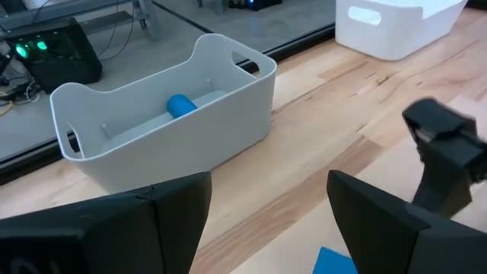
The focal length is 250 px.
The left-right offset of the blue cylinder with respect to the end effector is 3.6 inches left.
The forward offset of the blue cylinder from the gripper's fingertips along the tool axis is 8.3 inches.
